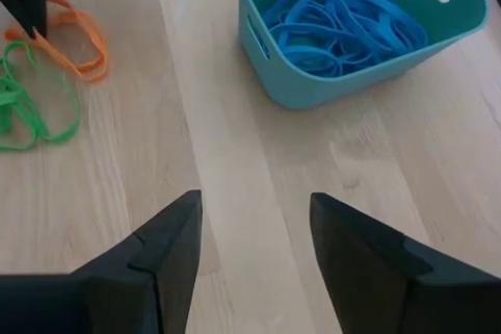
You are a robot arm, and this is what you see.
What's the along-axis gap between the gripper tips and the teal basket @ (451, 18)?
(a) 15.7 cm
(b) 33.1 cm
(a)
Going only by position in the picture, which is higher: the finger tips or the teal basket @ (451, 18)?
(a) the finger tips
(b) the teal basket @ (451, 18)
(b)
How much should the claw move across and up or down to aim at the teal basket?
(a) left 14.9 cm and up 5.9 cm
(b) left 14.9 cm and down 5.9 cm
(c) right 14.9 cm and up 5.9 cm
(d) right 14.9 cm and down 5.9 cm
(c)
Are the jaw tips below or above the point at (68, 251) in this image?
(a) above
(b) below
(a)
